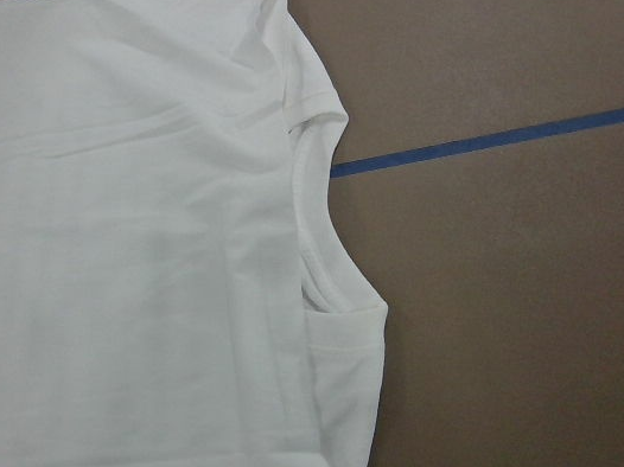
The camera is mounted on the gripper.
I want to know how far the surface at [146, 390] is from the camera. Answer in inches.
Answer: Roughly 13.3in.
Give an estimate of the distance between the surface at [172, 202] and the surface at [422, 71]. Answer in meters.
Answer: Roughly 0.204m.
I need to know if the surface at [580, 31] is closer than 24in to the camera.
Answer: Yep.
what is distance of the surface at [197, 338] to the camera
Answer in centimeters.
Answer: Roughly 34.3cm.
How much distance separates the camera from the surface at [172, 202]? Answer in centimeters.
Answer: Roughly 39.0cm.
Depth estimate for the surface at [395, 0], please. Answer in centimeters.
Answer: Roughly 43.2cm.
